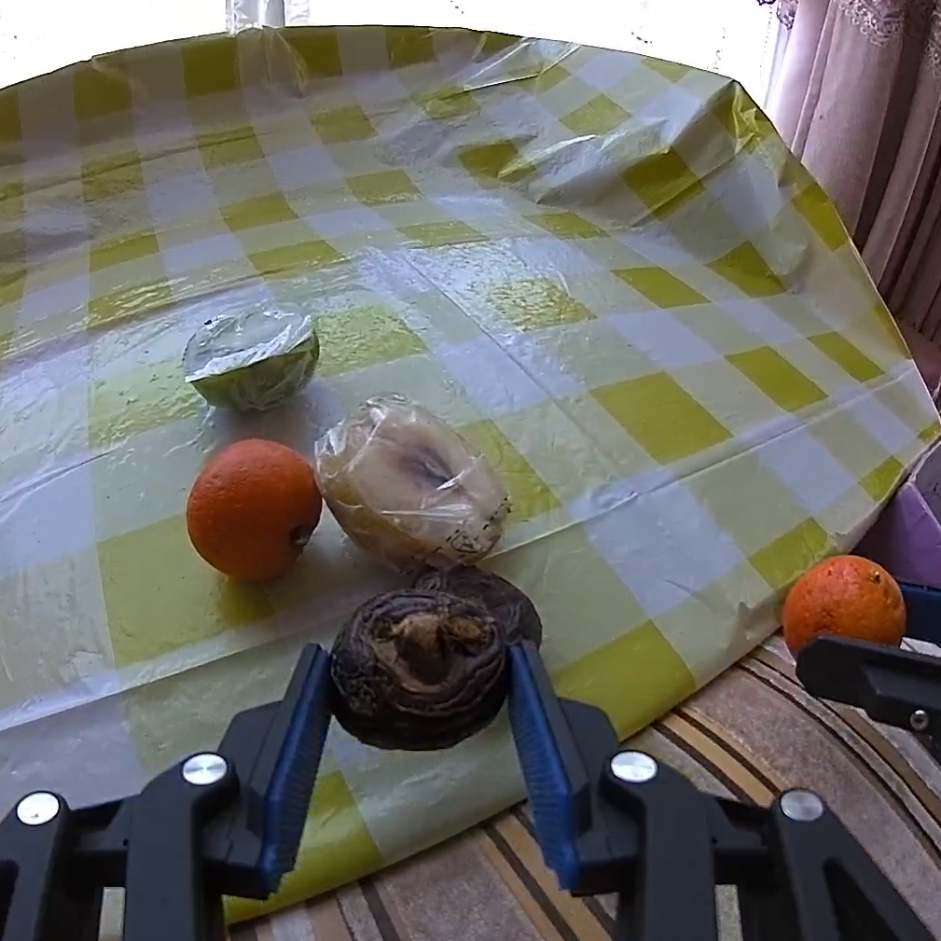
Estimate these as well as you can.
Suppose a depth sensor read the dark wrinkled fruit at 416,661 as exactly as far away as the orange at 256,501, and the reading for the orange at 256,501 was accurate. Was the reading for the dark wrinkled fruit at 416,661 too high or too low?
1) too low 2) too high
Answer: 2
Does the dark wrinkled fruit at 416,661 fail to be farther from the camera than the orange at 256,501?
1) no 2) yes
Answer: 2
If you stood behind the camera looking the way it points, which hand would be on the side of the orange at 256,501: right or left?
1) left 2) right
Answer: 1
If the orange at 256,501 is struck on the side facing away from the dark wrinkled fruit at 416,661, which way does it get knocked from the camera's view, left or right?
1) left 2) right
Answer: 2
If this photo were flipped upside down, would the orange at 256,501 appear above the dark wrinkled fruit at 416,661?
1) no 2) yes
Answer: 1
